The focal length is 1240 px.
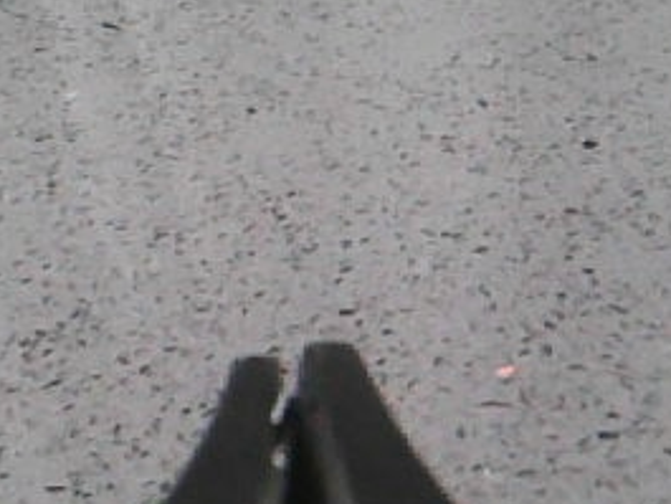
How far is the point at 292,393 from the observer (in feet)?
0.35

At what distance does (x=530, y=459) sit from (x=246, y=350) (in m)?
0.05

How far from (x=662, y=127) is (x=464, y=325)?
79 millimetres

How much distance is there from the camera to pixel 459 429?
0.680ft

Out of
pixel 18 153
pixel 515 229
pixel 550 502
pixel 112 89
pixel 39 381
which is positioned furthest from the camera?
pixel 112 89

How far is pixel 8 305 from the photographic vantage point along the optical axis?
0.765 feet

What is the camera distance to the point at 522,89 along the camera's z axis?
0.29 metres

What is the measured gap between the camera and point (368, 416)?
10.0 cm

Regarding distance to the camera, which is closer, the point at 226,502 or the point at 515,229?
the point at 226,502

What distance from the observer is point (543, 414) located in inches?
8.24

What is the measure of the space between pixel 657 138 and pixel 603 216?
0.104 ft

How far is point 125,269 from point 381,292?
50 millimetres

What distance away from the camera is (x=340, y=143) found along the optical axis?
0.27 meters

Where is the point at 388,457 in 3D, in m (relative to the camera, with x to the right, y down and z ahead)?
(0.004, 0.015, 0.094)

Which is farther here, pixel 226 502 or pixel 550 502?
pixel 550 502

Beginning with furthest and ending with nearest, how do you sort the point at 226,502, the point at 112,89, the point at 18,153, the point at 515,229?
the point at 112,89, the point at 18,153, the point at 515,229, the point at 226,502

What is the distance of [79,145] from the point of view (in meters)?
0.27

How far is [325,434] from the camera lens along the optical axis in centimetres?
9.7

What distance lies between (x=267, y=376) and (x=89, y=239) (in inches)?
5.82

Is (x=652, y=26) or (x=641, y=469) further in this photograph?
(x=652, y=26)

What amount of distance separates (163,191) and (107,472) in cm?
7.5

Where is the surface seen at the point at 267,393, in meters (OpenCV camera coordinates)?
(-0.006, 0.012, 0.104)

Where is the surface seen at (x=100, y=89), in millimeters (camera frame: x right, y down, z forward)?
(-56, -38, 293)
